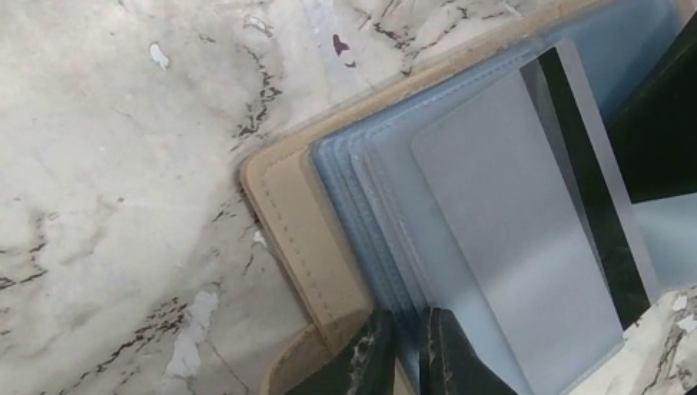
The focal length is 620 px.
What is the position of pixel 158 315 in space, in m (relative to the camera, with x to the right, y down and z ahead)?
(-0.039, 0.025, 0.133)

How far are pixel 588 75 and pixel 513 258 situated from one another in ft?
0.194

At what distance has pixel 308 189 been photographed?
14.5cm

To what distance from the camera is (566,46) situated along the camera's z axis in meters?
0.163

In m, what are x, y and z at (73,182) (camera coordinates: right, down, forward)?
(-0.051, -0.003, 0.126)

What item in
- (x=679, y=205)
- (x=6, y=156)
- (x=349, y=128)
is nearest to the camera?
(x=6, y=156)

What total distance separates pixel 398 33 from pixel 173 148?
2.33 inches

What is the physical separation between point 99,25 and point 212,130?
27 mm

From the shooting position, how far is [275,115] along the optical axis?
0.463 feet

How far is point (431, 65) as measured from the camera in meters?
0.157

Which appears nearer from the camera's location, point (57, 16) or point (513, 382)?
point (57, 16)

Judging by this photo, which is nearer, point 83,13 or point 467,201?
point 83,13

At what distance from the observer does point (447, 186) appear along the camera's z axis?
15.1 centimetres

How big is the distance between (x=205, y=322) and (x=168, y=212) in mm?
25

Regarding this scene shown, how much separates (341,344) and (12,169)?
0.077 m

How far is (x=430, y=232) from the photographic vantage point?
0.491 feet

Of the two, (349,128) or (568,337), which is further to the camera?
(568,337)

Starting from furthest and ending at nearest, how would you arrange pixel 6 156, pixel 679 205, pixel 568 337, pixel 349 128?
1. pixel 679 205
2. pixel 568 337
3. pixel 349 128
4. pixel 6 156

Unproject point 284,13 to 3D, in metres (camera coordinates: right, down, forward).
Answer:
(-0.013, -0.039, 0.141)

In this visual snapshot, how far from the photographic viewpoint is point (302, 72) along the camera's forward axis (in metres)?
0.143

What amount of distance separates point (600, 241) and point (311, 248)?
8.3 cm

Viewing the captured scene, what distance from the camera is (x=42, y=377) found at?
4.93 inches

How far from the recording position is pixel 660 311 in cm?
20.7
